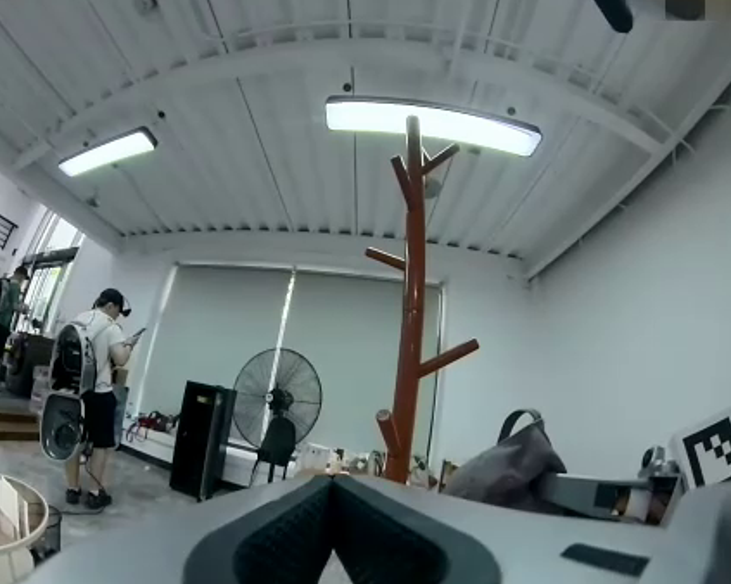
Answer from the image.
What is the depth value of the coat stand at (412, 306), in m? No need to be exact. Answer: It's about 0.4 meters away.
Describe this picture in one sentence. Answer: A wide-angle view from a gripper shows a high white room with a brown branching wooden stand, a large black fan, a dark cabinet and a person in a cap wearing a backpack-like device.
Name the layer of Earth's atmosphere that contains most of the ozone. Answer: The stratosphere
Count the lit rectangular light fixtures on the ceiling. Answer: Two lights
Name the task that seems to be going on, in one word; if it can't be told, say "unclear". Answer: Unclear
